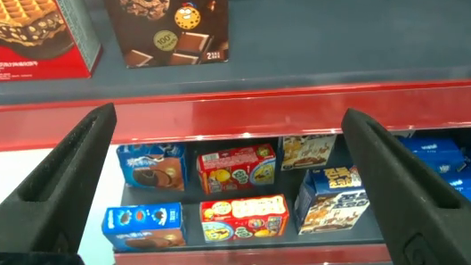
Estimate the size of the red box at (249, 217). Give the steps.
True size: about 13.8 cm
Edge pixels: (202, 222), (289, 214)
Apparent size = sqrt((289 - 202)^2 + (222 - 214)^2) = 87 px
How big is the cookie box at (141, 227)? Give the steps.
True size: about 12.6 cm
Edge pixels: (102, 230), (182, 225)
Apparent size = sqrt((182 - 102)^2 + (230 - 225)^2) = 80 px
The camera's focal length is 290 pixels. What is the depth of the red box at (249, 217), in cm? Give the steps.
Depth = focal length * true size / apparent size = 290 * 13.8 / 87 = 46.0 cm
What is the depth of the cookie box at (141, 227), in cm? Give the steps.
Depth = focal length * true size / apparent size = 290 * 12.6 / 80 = 45.7 cm
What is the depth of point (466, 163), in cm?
47.4
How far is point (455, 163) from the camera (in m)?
0.46
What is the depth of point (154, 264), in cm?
50.8
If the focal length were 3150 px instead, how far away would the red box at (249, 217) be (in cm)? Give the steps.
Depth = focal length * true size / apparent size = 3150 * 13.8 / 87 = 499.7 cm
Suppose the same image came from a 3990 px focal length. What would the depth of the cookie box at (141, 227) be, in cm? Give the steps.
Depth = focal length * true size / apparent size = 3990 * 12.6 / 80 = 628.4 cm
